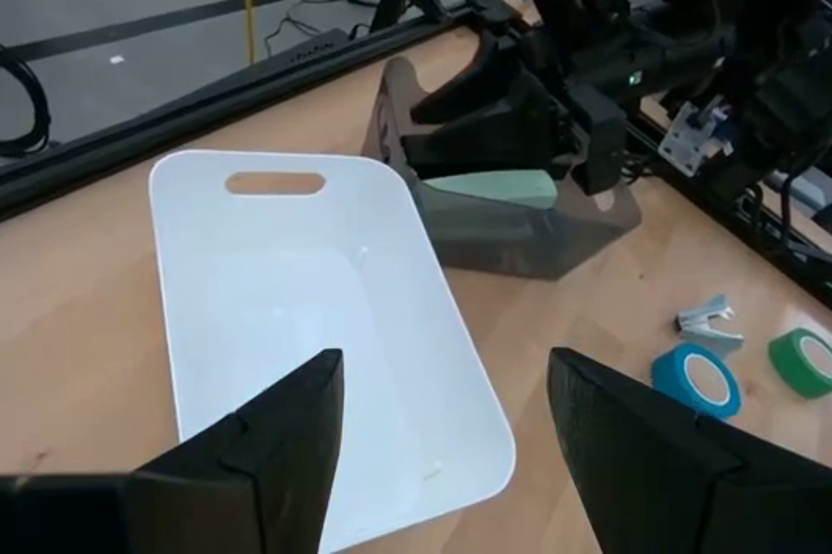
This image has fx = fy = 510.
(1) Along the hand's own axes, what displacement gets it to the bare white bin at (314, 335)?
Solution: 62mm left, 88mm down, 190mm forward
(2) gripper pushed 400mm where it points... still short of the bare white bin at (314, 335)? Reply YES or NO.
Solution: NO
